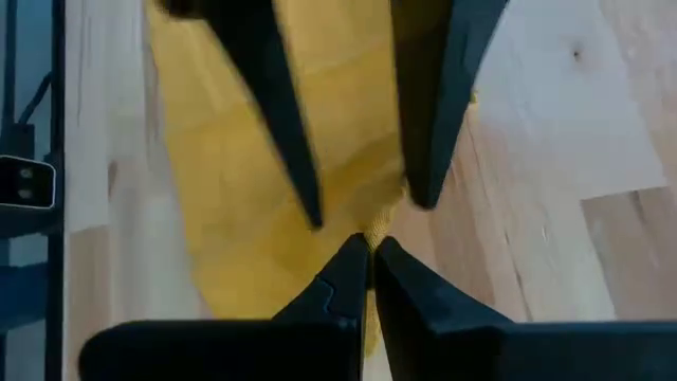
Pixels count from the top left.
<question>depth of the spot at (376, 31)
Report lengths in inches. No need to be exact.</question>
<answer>10 inches</answer>
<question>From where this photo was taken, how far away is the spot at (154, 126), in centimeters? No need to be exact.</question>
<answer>30 centimeters</answer>
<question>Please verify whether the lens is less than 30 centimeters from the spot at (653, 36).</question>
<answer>yes</answer>
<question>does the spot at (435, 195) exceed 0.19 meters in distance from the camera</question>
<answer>no</answer>
